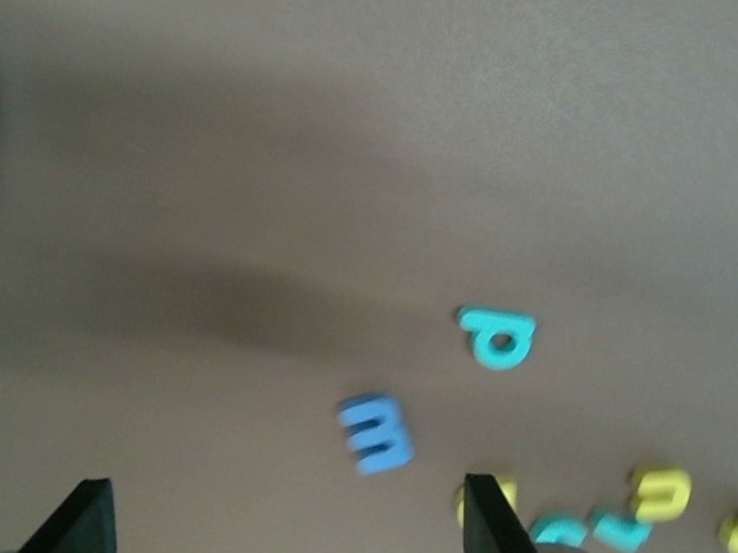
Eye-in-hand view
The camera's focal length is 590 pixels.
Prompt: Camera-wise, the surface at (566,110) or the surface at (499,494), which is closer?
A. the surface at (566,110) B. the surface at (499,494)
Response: B

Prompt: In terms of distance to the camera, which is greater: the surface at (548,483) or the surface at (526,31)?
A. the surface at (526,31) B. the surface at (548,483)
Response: B

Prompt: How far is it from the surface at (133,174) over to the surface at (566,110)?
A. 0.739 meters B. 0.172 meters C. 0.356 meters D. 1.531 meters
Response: B

